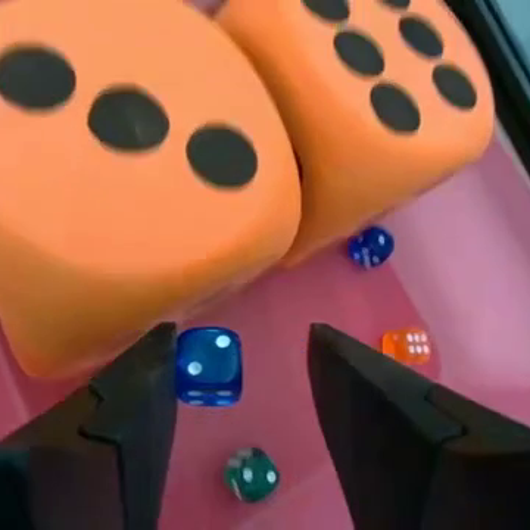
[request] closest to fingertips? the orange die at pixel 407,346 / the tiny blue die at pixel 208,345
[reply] Closer one's the tiny blue die.
